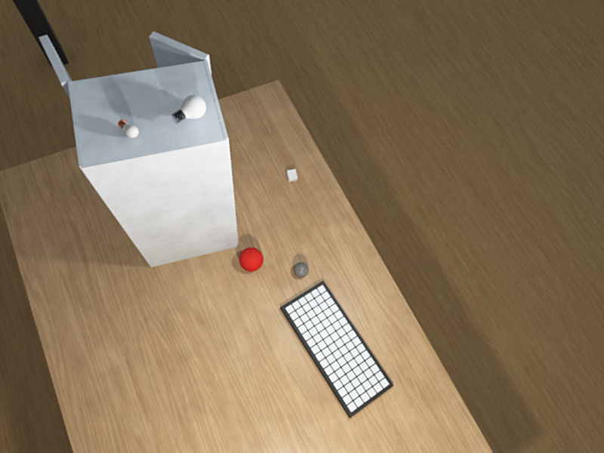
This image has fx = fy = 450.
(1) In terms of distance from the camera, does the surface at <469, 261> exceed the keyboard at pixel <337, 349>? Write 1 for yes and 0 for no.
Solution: 1
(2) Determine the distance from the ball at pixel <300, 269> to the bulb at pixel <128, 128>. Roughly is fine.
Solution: approx. 57 centimeters
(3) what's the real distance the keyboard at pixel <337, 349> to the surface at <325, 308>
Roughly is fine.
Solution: approx. 10 centimeters
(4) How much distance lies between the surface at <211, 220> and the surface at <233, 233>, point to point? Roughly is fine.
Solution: approx. 12 centimeters
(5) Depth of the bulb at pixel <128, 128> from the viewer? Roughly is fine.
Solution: approx. 68 centimeters
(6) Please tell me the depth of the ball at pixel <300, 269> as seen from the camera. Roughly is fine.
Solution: approx. 112 centimeters
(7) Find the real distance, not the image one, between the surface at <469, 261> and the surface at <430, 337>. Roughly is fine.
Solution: approx. 39 centimeters
